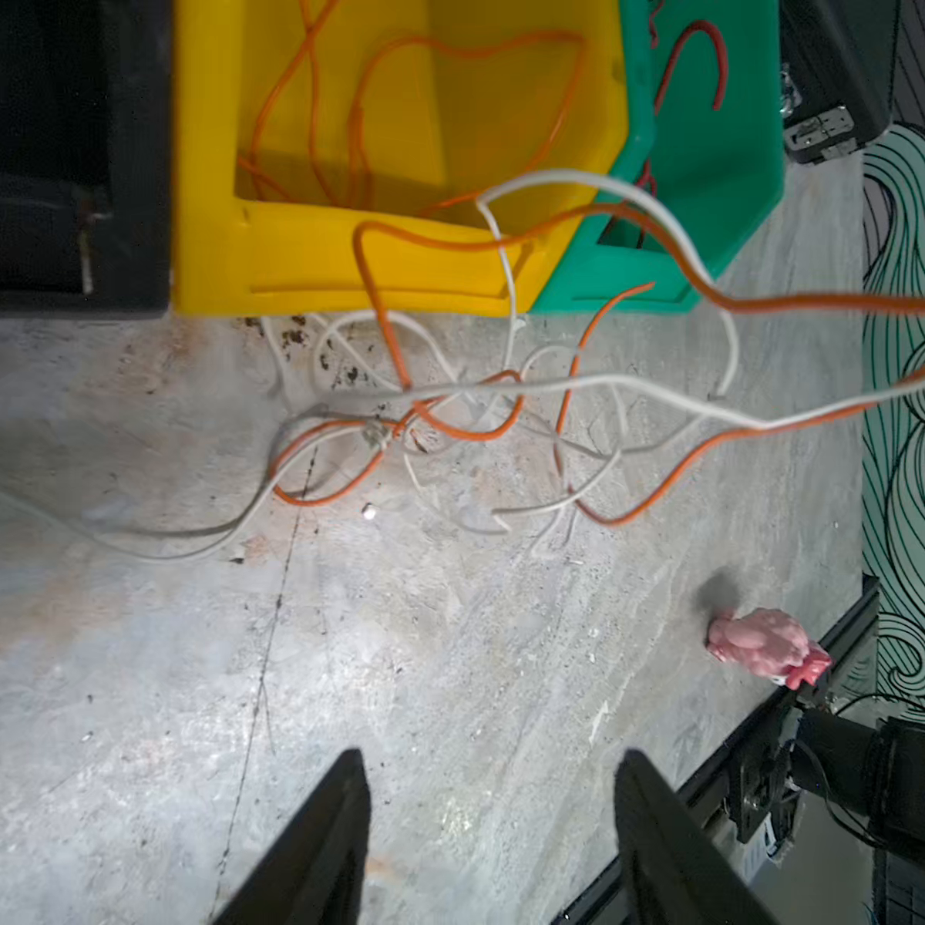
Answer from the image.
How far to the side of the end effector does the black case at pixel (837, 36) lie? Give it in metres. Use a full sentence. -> Centering the tool tip on the black case at pixel (837, 36) calls for a sideways translation of 0.217 metres to the right.
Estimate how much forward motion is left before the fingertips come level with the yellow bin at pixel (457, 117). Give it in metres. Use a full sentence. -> In the gripper's forward direction, the gap from the tips to the yellow bin at pixel (457, 117) measures 0.172 metres.
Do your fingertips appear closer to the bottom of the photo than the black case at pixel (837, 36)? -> Yes.
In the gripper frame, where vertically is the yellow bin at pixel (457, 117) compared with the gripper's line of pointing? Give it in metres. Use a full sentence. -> The up/down move of the end effector in its own frame that lines it up with the yellow bin at pixel (457, 117) is 0.113 metres up.
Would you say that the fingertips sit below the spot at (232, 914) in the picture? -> No.
